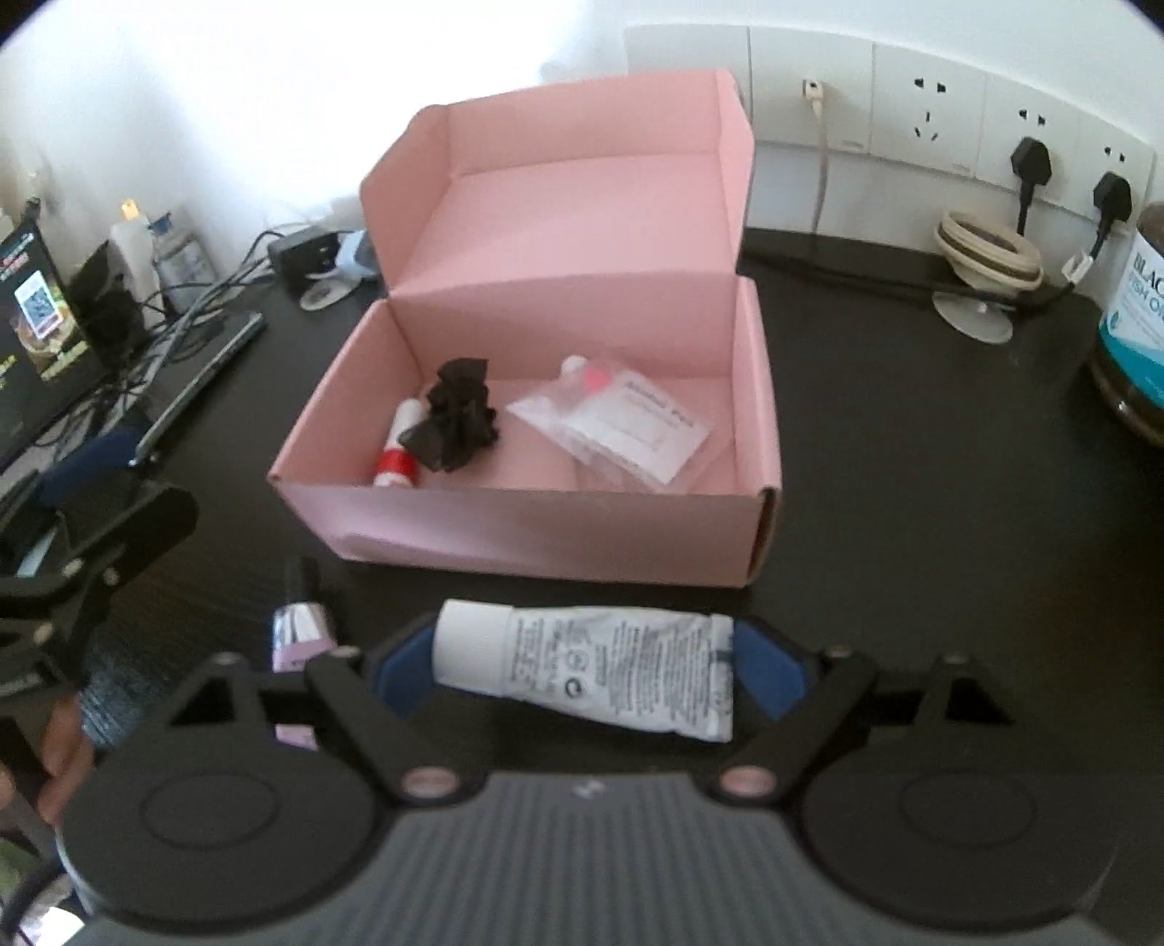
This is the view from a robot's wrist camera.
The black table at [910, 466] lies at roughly 20 cm from the camera.
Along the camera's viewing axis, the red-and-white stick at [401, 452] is 22 cm out.
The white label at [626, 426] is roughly 5 cm across.
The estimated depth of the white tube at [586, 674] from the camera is 12 cm.
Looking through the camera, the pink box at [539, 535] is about 17 cm away.
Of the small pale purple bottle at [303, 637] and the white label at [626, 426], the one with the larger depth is the white label.
